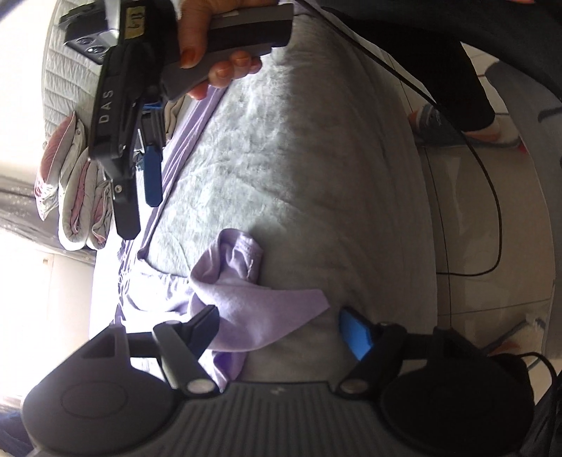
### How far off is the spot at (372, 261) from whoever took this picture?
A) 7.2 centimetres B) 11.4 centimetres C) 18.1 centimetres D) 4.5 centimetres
C) 18.1 centimetres

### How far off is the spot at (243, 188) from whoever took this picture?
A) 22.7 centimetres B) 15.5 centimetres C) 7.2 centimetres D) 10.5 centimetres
A) 22.7 centimetres

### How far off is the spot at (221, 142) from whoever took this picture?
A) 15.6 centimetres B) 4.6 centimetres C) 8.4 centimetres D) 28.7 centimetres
D) 28.7 centimetres

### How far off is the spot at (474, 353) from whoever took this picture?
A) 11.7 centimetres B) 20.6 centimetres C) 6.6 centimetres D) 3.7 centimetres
C) 6.6 centimetres

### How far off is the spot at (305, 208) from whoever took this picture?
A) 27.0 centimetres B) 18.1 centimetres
B) 18.1 centimetres

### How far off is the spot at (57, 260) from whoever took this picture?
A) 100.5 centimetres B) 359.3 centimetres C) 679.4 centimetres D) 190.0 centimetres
D) 190.0 centimetres

